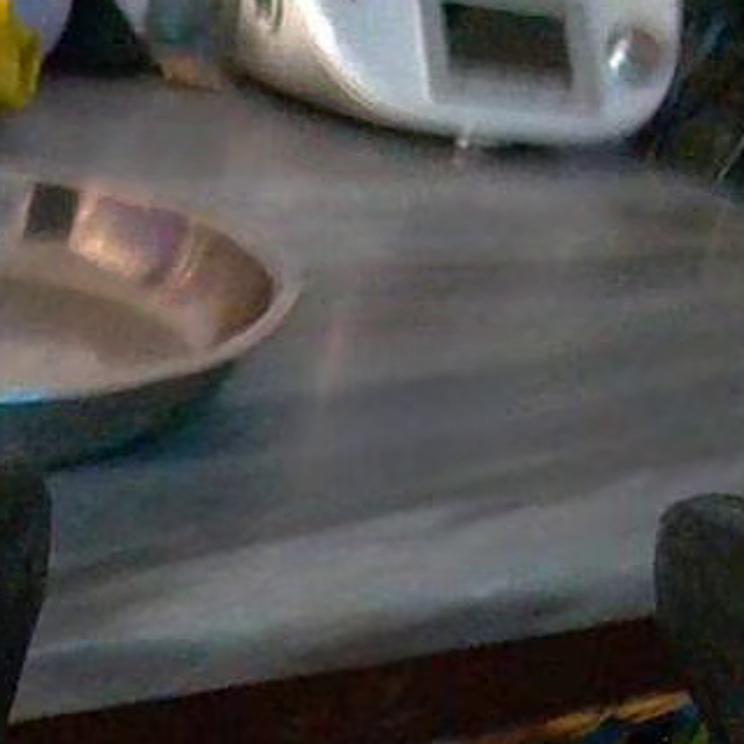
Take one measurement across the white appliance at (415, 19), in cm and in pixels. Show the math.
Physical size ≈ 30.8 cm
Edges: (226, 19), (680, 19)
Size in the image = 680 - 226 = 454 px
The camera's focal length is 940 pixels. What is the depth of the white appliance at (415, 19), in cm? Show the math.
Distance from the camera = focal length * physical size / size in the image = 940 * 30.8 / 454 = 63.8 cm
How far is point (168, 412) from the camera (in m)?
0.22
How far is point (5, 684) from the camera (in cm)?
8.7
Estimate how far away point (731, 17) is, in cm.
80.5
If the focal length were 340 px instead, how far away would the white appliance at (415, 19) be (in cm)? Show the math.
Distance from the camera = focal length * physical size / size in the image = 340 * 30.8 / 454 = 23.1 cm
